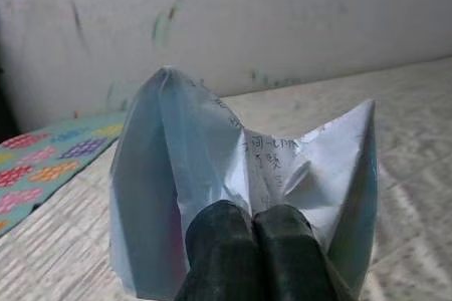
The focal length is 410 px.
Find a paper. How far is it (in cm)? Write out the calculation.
Location: (201, 188)
Opposite edges: (110, 185), (377, 185)
Apparent span = 377 - 110 = 267 px
Physical span ≈ 8.1 cm
Depth = focal length · physical span / apparent span = 410 · 8.1 / 267 = 12.4 cm
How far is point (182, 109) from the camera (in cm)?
11.8
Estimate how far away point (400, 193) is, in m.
0.57
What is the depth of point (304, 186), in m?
0.12
